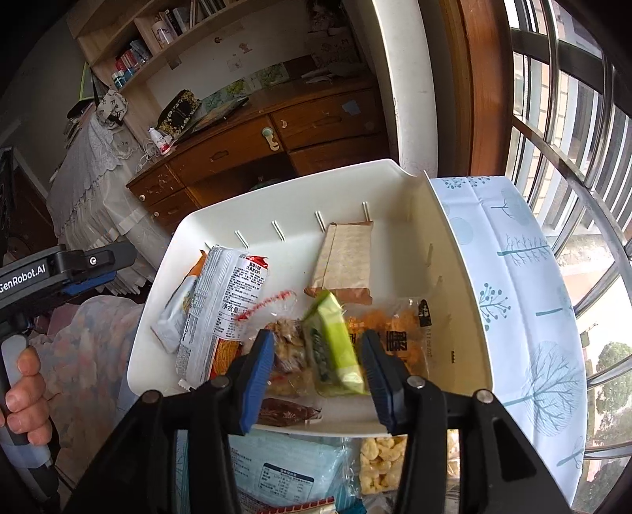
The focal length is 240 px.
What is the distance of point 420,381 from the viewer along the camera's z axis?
2.80 inches

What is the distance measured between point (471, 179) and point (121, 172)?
1451 mm

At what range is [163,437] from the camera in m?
0.047

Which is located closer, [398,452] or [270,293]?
[398,452]

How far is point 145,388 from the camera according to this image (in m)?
0.185

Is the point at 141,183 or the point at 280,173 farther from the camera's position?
the point at 280,173

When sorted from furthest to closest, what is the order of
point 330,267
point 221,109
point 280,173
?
1. point 280,173
2. point 221,109
3. point 330,267

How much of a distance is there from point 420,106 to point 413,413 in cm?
54.6

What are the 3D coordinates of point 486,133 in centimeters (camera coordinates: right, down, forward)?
(35.1, -28.9, 34.6)

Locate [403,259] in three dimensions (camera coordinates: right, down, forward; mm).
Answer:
(96, -14, 258)

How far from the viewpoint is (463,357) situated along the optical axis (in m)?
0.142

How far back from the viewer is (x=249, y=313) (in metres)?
0.218

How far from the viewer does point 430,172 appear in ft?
1.781

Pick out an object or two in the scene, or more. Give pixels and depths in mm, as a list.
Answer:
- green packet [336,348]: 110 mm
- orange crisp bag [395,336]: 176 mm
- white bin [277,190]: 266 mm
- light blue packet [284,471]: 145 mm
- pale blue tree-print cloth [514,277]: 201 mm
- brown paper packet [348,257]: 245 mm

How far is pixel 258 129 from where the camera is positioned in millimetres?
670

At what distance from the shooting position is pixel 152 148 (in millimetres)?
925

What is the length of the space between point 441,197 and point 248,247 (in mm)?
287
